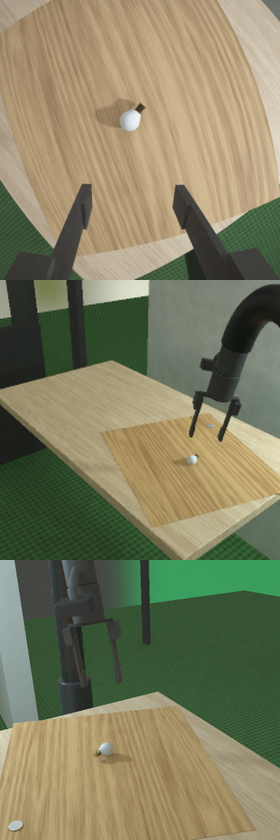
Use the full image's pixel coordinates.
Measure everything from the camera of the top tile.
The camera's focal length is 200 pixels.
Query: The bulb: nearer than 3 in to the end effector's fingertips? Return a boolean.
Result: False
